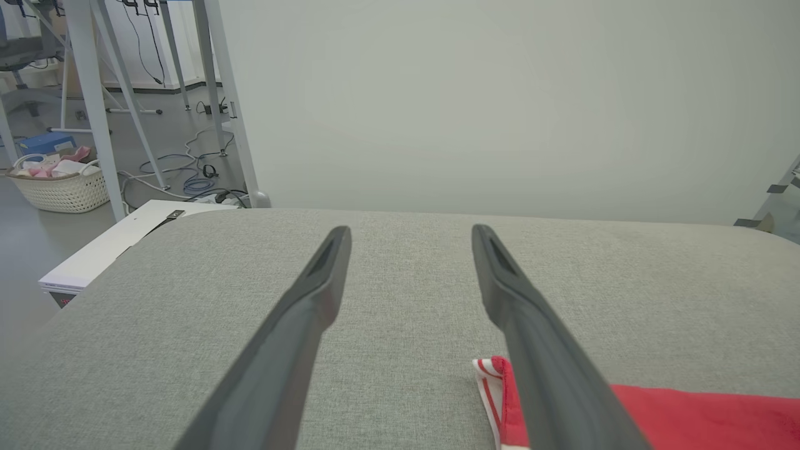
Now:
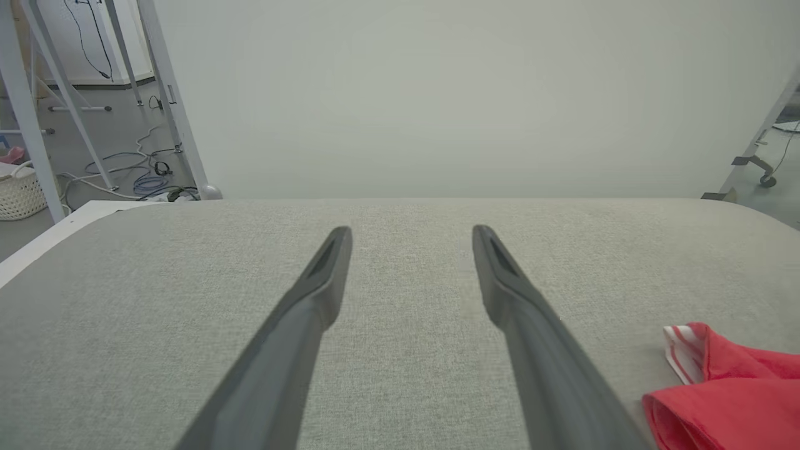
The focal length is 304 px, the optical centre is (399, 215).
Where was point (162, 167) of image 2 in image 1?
[210, 170]
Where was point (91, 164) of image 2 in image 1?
[145, 163]
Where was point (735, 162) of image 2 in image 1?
[770, 190]
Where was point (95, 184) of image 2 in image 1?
[150, 183]
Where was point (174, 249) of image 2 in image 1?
[244, 252]
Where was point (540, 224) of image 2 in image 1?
[570, 245]
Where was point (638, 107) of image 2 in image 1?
[672, 134]
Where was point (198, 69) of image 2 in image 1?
[259, 89]
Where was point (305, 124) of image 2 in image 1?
[350, 140]
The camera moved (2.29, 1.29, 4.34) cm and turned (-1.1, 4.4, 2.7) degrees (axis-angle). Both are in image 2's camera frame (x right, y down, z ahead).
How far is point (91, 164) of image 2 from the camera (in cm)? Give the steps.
Match in image 1: (145, 163)
Lens distortion: too large to triangulate
Estimated depth ~ 132.6 cm
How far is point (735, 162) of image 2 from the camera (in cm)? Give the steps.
Match in image 1: (770, 190)
Lens distortion: too large to triangulate
Estimated depth ~ 64.7 cm
